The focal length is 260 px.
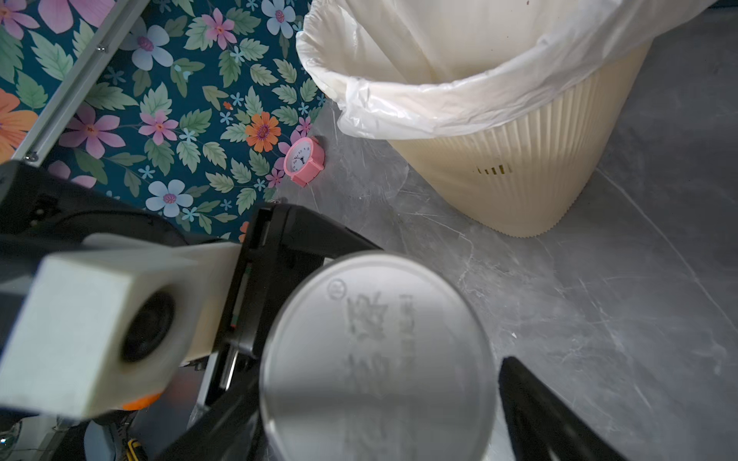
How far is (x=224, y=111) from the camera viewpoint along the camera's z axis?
0.642 m

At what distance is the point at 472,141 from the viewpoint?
0.561 ft

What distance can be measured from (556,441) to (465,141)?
0.150 m

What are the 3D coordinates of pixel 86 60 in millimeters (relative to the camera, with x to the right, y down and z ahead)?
(-507, -263, 443)

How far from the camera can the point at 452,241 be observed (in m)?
0.417

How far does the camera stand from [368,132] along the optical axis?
18.7 centimetres

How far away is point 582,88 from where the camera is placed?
143 millimetres

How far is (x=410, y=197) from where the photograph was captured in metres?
0.490

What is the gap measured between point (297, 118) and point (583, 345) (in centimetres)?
80.6

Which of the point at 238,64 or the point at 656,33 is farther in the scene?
the point at 238,64

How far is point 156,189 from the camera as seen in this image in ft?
1.966

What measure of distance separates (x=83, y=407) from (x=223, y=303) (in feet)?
0.233

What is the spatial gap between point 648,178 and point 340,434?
43.4 centimetres

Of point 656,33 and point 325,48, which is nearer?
point 656,33

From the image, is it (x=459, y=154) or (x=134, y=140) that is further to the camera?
(x=134, y=140)

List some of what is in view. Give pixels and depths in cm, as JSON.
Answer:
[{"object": "flat whitish round lid", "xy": [376, 359], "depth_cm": 7.3}, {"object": "bin", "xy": [519, 191], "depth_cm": 22.7}]

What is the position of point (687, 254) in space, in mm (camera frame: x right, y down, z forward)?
(331, 30, 279)

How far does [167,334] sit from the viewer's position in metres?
0.082
